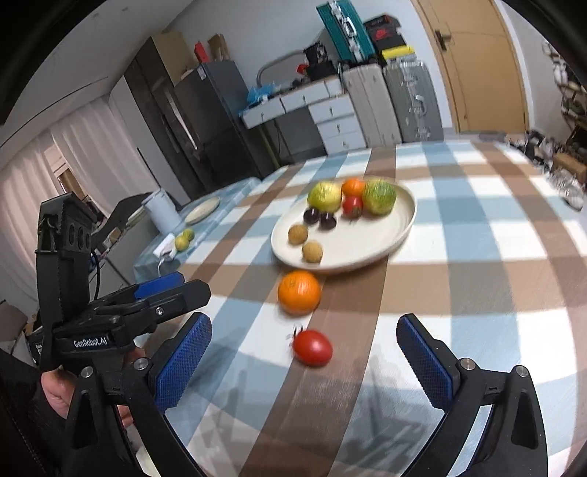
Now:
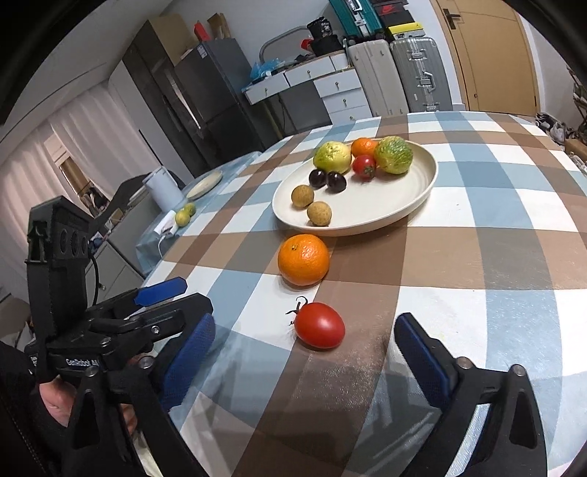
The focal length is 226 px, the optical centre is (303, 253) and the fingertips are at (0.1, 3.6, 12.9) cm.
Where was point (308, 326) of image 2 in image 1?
[303, 347]
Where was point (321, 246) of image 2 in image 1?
[313, 281]
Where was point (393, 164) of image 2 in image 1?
[378, 206]
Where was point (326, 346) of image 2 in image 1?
[318, 364]
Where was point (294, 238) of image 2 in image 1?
[291, 275]
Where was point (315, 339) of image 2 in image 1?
[309, 357]
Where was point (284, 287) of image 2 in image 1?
[283, 315]
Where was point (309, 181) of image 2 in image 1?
[304, 219]
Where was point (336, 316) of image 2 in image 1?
[326, 340]
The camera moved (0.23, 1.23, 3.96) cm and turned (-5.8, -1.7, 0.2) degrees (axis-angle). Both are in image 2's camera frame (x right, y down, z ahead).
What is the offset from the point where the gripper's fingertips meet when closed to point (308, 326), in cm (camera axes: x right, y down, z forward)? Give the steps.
Same point in image 1: (303, 347)
Lens distortion: small
Without the rotation = (303, 347) rotated by (5.8, 1.7, -0.2) degrees = (310, 321)
Parallax in y = 321 − 326 = -5 px, too small to triangulate
Estimated depth ≈ 13.8 cm
Right of the camera = (x − centre x) × depth / focal length = (308 − 303) × 13.8 / 226 = 0.3 cm
Down from the camera = (y − centre y) × depth / focal length = (326 − 253) × 13.8 / 226 = 4.5 cm
From the fingertips = (right, down, depth) − fingertips = (0.3, 4.5, 13.8) − (0.1, 3.6, 12.9) = (0.2, 0.9, 0.9) cm
Would closing now pinch that exact spot? maybe
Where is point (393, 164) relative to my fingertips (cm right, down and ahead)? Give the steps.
Same point in image 1: (378, 206)
Lens distortion: too large to triangulate
Estimated depth ≈ 23.3 cm
Right of the camera ≈ 10.5 cm
Down from the camera ≈ -10.5 cm
From the fingertips = (right, down, depth) − fingertips = (10.5, -10.5, 23.3) − (0.1, 3.6, 12.9) = (10.4, -14.1, 10.4) cm
Would closing now pinch that exact spot? no
